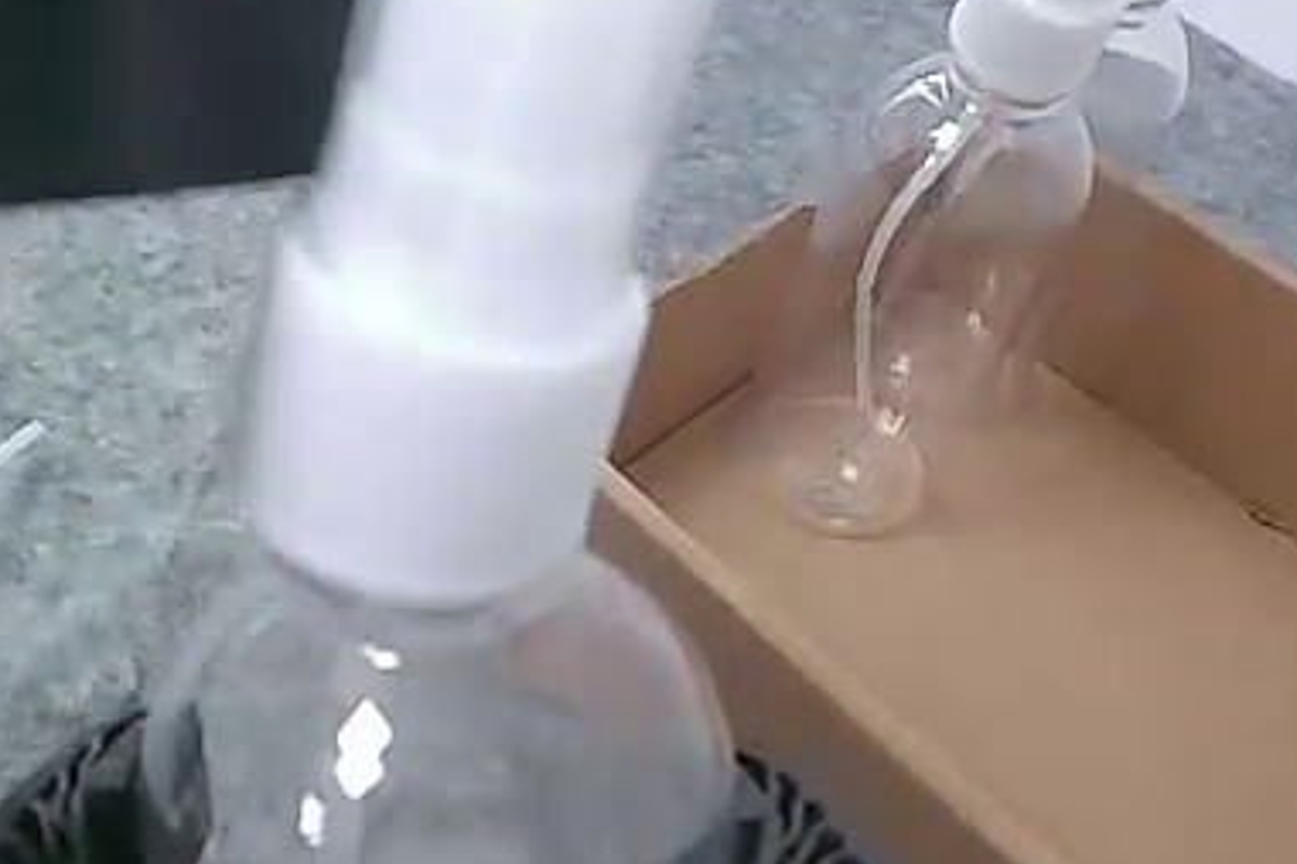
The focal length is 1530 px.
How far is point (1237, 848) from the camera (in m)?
0.28
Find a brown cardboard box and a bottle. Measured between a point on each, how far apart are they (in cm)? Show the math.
Brown cardboard box: at (1192, 701), depth ≈ 29.9 cm
Bottle: at (933, 247), depth ≈ 31.2 cm
Offset in the image plane ≈ 10.1 cm
Depth offset = 31.2 - 29.9 = 1.3 cm
Distance = sqrt(offset in the image plane^2 + depth offset^2) = sqrt(10.1^2 + 1.3^2) = 10.2 cm
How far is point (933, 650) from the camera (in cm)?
29.8
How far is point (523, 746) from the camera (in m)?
0.10
